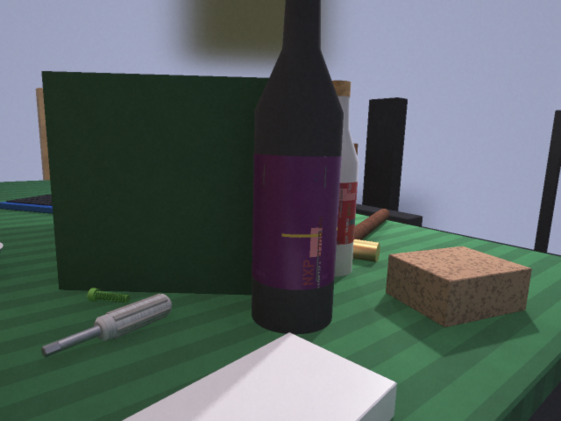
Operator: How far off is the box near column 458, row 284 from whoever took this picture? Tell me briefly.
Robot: Depth: 34.2 cm.
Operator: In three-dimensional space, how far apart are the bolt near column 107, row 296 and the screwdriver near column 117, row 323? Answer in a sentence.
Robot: They're about 7.9 cm apart.
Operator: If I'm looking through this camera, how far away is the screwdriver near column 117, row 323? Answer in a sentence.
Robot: It's 30.5 cm away.
